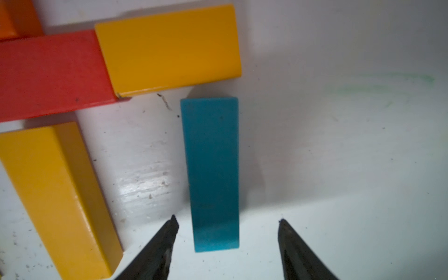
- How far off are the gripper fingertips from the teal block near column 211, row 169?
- 3.7 centimeters
